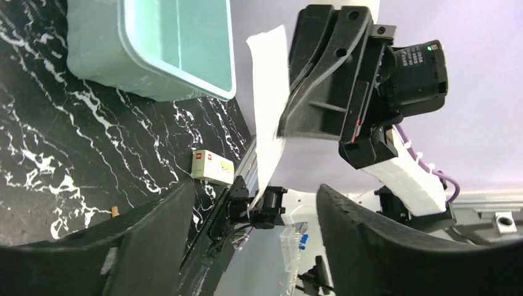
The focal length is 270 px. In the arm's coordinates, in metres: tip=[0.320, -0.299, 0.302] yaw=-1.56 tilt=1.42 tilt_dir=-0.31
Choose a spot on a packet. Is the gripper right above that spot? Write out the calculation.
Packet: pixel (268, 111)
Going straight down, the gripper lands: left of the image
Error right in the image ~ -0.013 m (measured in the arm's xy plane; from this camera angle, the point appears right of the landing spot)
Error up in the image ~ 0.035 m
Image right, in the arm's axes = (cos(yaw), sin(yaw)) = (cos(-1.56), sin(-1.56)) = (0.011, -1.000)
Image up, in the arm's axes = (-sin(yaw), cos(yaw)) = (1.000, 0.011)
Move = error right * image right + error up * image up = -0.013 * (0.011, -1.000) + 0.035 * (1.000, 0.011) = (0.035, 0.013) m
Target = tip + move = (0.320, -0.299) + (0.035, 0.013) = (0.355, -0.286) m
Length of the move = sqrt(0.035**2 + 0.013**2) = 0.037 m
Lined up (within 0.02 m)? 0.037 >= 0.02, so no
